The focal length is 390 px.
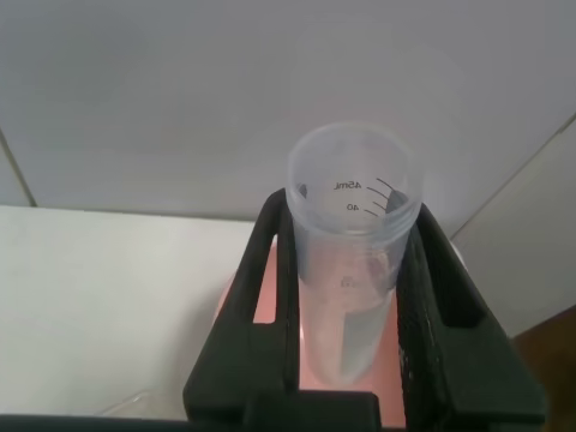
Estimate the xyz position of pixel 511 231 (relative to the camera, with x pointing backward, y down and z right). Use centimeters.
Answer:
(-42.3, 1.7, 25.3)

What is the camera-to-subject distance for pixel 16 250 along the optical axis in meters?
0.292

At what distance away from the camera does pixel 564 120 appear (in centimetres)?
29.1

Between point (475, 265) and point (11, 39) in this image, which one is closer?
point (11, 39)

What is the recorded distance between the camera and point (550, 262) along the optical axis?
0.502 metres

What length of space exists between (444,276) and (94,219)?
0.301m

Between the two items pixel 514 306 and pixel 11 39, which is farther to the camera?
pixel 514 306

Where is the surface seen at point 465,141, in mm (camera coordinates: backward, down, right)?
(-301, -59, 141)

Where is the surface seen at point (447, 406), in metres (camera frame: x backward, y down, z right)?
(-0.062, 0.032, 0.026)

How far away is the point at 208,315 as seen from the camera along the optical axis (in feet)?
0.970

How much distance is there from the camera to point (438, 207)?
1.219ft

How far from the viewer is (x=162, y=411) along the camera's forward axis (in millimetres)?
253

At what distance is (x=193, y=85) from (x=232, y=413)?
21.5 cm

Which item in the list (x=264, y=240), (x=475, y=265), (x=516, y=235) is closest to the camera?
(x=264, y=240)

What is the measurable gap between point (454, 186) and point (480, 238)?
0.118 m

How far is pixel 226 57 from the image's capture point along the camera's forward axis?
229mm

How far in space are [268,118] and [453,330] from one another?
217 mm

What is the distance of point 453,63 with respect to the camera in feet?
0.800

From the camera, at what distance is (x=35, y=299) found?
275 millimetres

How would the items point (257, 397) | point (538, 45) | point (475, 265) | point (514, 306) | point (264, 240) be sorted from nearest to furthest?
point (257, 397) < point (264, 240) < point (538, 45) < point (475, 265) < point (514, 306)

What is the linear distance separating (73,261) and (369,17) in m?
0.262

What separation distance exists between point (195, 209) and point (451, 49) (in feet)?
0.752

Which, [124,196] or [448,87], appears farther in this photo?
[124,196]
